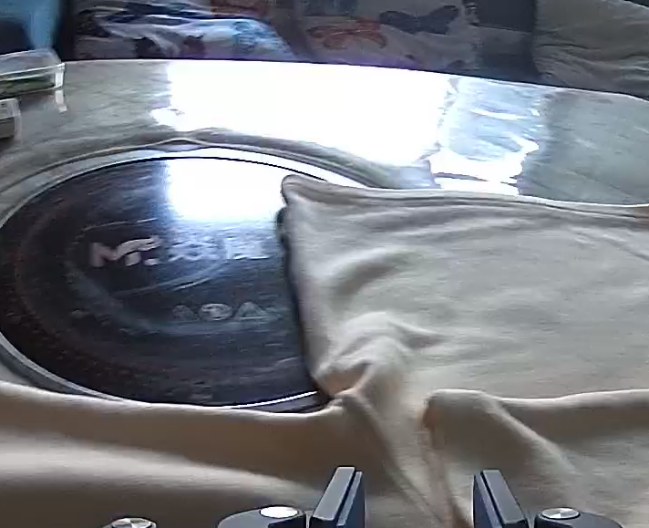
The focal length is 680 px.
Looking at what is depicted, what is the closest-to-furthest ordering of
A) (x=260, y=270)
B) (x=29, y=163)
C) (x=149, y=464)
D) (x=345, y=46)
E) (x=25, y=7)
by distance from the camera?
(x=149, y=464) < (x=260, y=270) < (x=29, y=163) < (x=25, y=7) < (x=345, y=46)

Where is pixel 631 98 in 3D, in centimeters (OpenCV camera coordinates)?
(37.5, -21.3, 76.3)

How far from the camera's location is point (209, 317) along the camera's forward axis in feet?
0.94

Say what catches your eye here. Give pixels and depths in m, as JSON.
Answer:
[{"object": "blue sofa", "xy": [23, 11], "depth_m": 1.295}, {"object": "cream shirt", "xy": [523, 319], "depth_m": 0.305}, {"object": "dark round cooktop", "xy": [123, 279], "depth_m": 0.304}]

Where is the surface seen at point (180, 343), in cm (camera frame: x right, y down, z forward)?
(-6.0, 3.2, 27.1)

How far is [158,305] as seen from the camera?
11.48 inches

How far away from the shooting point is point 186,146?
1.448 ft

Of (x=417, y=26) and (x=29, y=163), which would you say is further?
(x=417, y=26)

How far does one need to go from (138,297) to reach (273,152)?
18.4 cm

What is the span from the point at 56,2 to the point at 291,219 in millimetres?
1577

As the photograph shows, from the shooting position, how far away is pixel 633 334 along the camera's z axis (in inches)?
11.94

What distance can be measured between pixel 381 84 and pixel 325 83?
0.06 metres

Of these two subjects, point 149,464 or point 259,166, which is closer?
point 149,464

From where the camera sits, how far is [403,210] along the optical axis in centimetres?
38.8

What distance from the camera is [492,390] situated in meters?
0.26

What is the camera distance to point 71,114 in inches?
18.47

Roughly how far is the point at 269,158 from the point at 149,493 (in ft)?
0.94

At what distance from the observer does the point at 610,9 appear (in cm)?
217.7
